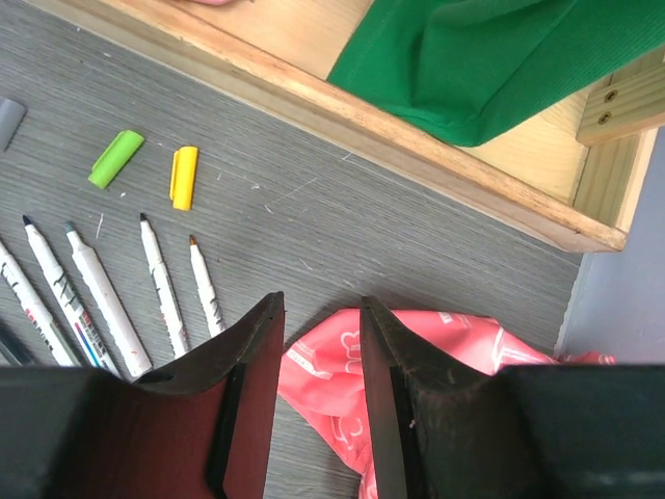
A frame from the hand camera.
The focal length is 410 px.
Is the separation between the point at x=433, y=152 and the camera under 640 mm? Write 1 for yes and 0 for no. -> 1
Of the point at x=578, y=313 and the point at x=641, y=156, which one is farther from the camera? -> The point at x=578, y=313.
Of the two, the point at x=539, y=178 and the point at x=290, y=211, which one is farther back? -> The point at x=539, y=178.
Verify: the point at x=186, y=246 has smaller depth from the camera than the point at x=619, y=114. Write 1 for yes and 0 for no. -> 1
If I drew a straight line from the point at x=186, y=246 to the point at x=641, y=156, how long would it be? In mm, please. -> 356 mm.
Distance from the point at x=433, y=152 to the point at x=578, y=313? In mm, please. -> 225 mm.
